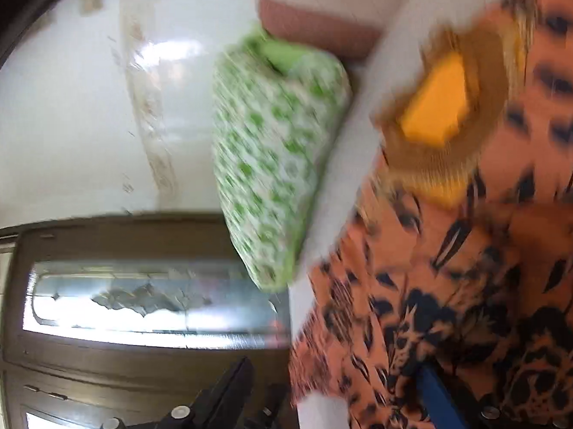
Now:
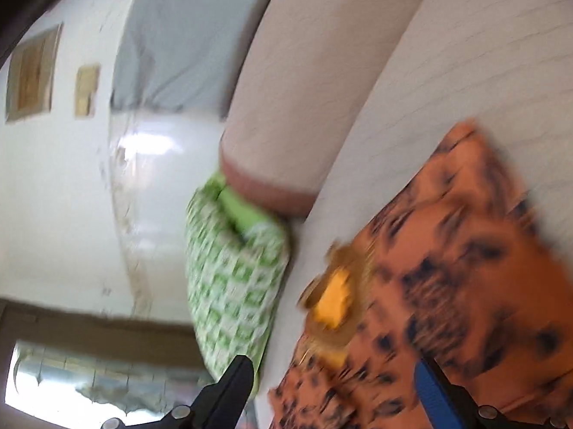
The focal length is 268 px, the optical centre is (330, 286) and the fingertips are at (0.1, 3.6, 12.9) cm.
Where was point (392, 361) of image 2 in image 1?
out of view
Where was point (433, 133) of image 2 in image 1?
out of view
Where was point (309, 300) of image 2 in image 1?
[391, 114]
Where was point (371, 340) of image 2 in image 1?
[536, 131]
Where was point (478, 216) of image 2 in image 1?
out of view
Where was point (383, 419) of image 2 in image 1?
out of view
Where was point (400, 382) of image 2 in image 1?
out of view
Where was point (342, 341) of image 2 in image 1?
[460, 155]
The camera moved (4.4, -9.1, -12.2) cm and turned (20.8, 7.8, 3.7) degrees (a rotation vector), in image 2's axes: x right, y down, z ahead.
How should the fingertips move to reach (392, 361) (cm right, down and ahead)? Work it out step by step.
Same point in image 1: out of view, so can't triangulate
Depth by eye ~ 19.3 cm
Right of the camera ~ 4.7 cm
Down from the camera ~ 5.7 cm
From the fingertips = (right, down, depth) - fingertips = (4.7, 5.7, 19.3) - (0.1, 3.6, 12.9) = (4.6, 2.1, 6.4) cm
Would closing now pinch that exact spot? no
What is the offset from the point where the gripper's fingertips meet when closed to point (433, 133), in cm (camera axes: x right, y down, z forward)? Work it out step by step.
Same point in image 1: out of view, so can't triangulate
Depth by eye ~ 20.0 cm
Right of the camera ~ 9.3 cm
Down from the camera ~ -13.8 cm
From the fingertips = (right, down, depth) - fingertips = (9.3, -13.8, 20.0) - (0.1, 3.6, 12.9) = (9.2, -17.4, 7.1) cm
Would closing now pinch that exact spot? no
